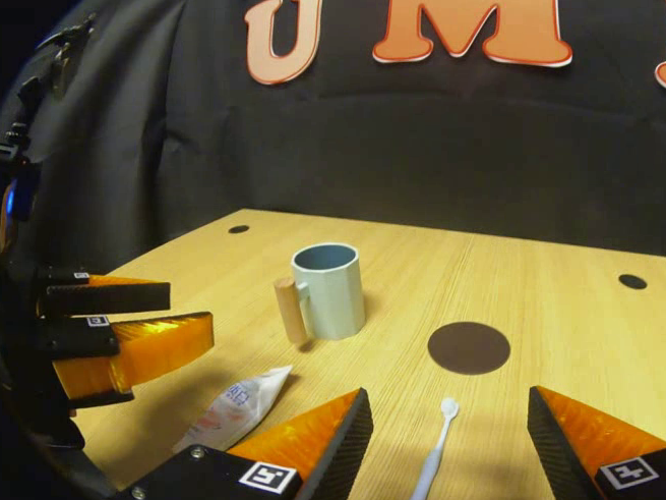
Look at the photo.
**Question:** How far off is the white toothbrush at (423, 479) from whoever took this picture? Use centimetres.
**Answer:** 17.4 centimetres

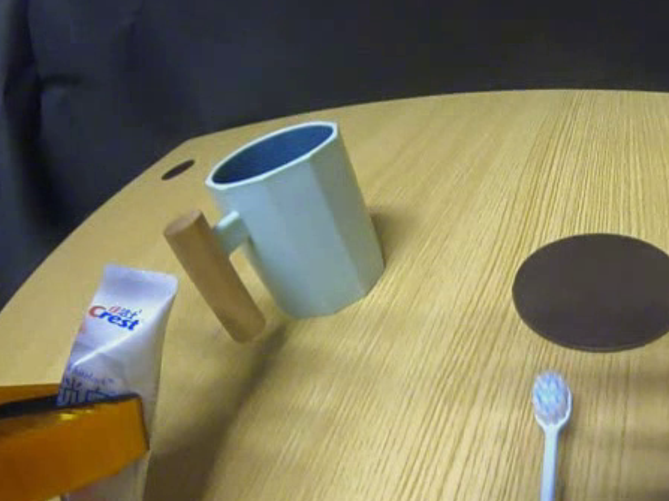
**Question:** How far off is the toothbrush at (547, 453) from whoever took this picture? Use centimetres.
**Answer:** 14.4 centimetres

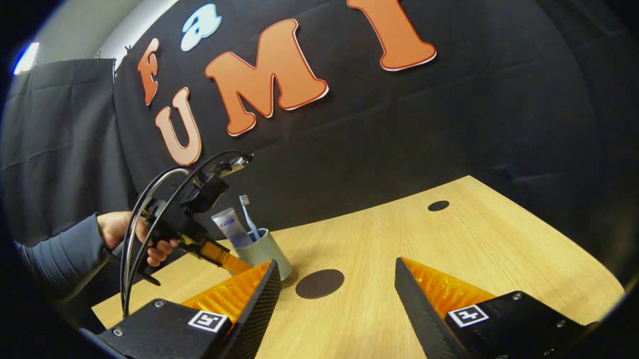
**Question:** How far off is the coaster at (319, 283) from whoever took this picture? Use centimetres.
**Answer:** 35.9 centimetres

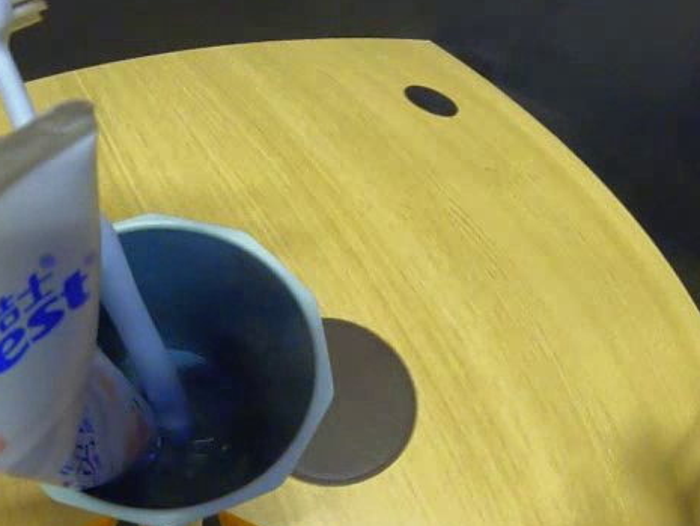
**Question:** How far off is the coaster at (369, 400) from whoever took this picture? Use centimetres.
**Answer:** 24.7 centimetres

